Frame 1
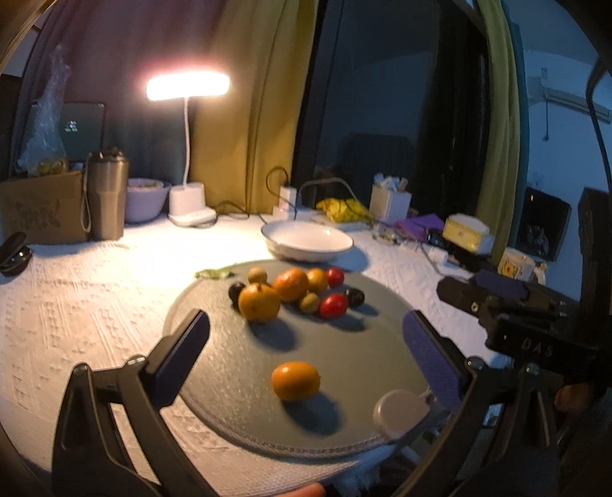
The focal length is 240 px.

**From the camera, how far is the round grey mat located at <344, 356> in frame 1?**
213 mm.

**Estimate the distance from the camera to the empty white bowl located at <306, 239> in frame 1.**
485 mm.

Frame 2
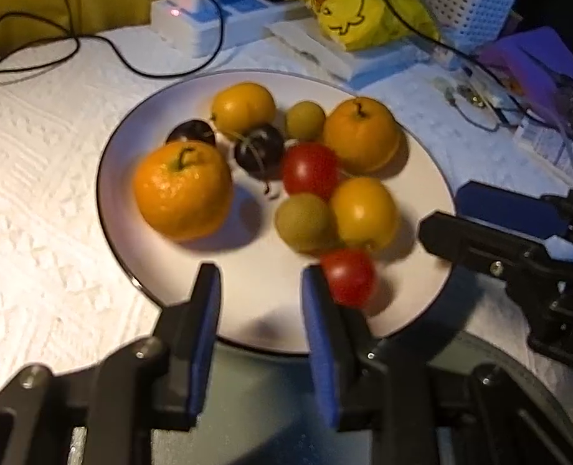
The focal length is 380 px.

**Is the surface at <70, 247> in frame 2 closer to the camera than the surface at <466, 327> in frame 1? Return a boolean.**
True

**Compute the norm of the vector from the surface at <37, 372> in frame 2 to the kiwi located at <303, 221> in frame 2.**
118 mm.

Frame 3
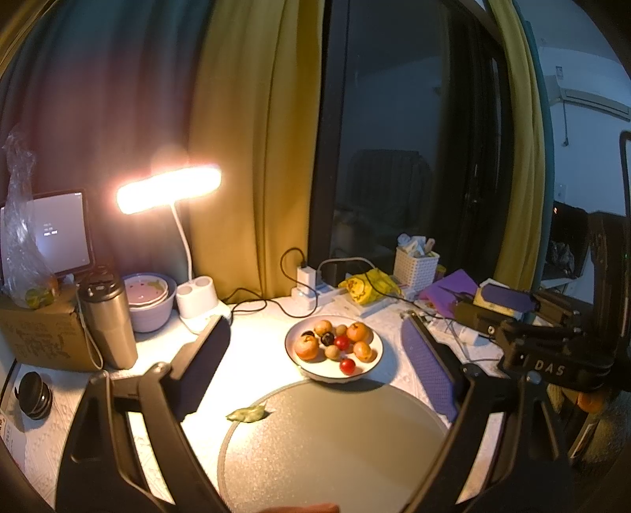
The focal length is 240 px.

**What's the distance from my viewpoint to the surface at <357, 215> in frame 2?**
168 mm.

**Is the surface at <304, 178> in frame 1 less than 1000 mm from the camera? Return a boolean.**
True

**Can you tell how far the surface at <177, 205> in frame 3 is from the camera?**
422 mm.

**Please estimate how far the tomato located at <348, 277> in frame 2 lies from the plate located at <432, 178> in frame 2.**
89 mm.

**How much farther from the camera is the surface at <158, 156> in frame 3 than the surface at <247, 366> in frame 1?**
190 mm.

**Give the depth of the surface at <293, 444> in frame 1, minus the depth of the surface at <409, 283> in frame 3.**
-501 mm.

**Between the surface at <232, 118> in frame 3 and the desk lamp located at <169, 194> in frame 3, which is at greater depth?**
The surface at <232, 118> in frame 3.

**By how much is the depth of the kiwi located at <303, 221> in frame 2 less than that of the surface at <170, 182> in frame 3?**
108 mm.

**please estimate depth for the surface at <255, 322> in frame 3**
496 mm.

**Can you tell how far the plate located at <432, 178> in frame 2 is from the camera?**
201 mm.

